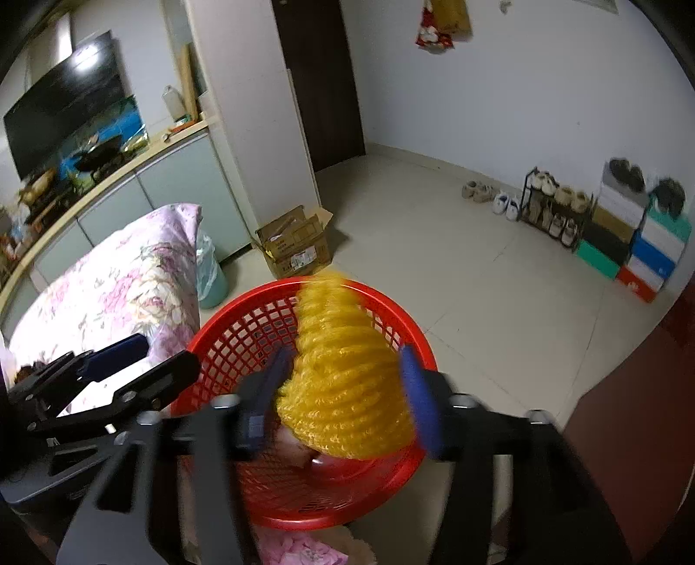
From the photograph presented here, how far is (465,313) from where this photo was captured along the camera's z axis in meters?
0.952

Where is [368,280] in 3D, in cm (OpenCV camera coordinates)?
(9.7, -1.8, 114.5)

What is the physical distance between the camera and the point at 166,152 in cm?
86.5

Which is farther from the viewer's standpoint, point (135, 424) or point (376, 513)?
point (376, 513)

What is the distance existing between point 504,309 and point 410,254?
0.502 m

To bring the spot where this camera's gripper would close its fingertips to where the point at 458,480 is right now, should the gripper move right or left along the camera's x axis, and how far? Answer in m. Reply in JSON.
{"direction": "right", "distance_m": 0.026}

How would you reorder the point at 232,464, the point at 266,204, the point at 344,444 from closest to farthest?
the point at 232,464, the point at 344,444, the point at 266,204

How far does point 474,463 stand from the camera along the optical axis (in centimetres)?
5.1

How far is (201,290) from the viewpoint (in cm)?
107.6

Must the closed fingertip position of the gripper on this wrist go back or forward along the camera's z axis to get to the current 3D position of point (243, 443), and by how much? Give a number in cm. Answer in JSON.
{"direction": "back", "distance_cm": 6.7}

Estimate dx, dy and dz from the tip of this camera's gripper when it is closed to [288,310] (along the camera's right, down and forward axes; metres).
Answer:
(-0.056, -0.013, 0.124)

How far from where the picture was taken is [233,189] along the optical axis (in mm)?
1125

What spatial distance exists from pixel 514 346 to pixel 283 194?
1111 mm

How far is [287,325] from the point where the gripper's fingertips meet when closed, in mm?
147

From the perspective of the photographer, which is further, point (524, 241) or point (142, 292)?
point (524, 241)

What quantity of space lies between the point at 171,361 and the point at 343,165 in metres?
2.246

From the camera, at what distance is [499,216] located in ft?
4.366

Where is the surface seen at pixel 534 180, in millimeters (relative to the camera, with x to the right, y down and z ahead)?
(1000, -556, 1074)

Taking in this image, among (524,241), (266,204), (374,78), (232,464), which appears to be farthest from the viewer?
(374,78)

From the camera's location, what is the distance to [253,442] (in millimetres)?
63

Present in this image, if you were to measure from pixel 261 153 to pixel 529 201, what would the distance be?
1.386m

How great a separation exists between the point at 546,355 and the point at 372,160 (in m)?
1.942

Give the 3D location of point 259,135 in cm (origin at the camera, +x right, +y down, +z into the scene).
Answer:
(-33.1, -57.5, 87.8)

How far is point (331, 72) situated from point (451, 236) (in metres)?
1.622

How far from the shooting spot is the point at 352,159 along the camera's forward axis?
85.67 inches

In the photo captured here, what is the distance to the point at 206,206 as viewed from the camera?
44.74 inches
